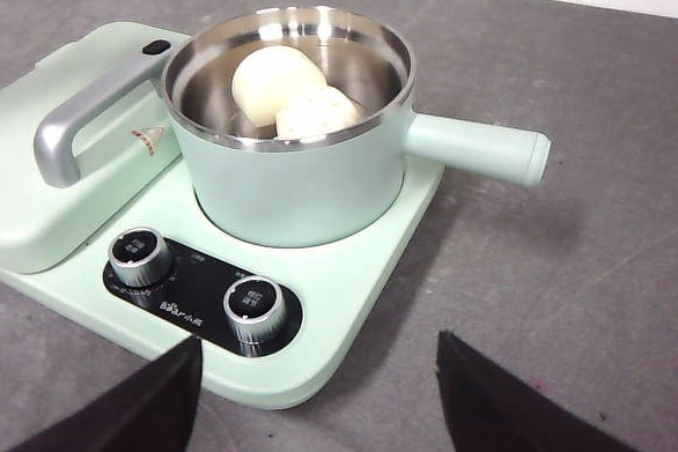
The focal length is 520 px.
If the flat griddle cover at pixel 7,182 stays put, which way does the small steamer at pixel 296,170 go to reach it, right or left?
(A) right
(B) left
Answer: B
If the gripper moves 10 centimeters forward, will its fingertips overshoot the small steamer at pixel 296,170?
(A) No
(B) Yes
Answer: A
